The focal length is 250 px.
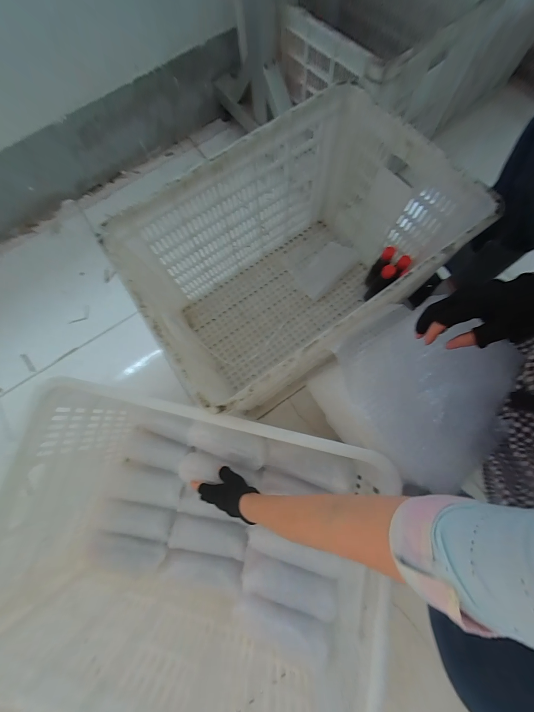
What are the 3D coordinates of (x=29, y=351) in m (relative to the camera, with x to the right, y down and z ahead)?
(-0.739, -0.013, 0.781)

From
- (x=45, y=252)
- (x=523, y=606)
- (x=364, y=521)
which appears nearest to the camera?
(x=523, y=606)

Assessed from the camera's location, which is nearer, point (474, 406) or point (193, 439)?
point (474, 406)

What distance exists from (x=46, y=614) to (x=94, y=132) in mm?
1223

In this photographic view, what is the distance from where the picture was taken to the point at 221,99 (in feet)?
2.960

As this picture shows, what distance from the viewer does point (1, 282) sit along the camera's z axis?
83.9 centimetres

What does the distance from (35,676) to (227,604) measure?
31.2 centimetres

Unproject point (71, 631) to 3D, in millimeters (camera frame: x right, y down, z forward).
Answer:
(-335, 472, 431)

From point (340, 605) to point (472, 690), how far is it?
276 mm

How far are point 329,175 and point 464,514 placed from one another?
2.530 ft

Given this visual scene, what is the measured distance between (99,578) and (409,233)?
3.352ft

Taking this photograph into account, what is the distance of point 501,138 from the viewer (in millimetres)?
863

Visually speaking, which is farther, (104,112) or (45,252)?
(45,252)

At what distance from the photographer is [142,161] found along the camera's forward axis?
94.0 cm

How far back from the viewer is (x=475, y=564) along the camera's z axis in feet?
0.564

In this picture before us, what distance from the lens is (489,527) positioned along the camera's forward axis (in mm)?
179

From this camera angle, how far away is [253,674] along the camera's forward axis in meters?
0.422

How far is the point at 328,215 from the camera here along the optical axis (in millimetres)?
800

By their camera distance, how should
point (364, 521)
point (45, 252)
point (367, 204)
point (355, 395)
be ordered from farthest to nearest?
1. point (45, 252)
2. point (367, 204)
3. point (355, 395)
4. point (364, 521)

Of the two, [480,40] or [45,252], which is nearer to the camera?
[480,40]

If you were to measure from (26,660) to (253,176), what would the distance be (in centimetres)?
93.6

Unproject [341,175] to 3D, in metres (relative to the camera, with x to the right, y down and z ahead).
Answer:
(0.202, -0.487, 0.678)

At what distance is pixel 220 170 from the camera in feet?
1.651
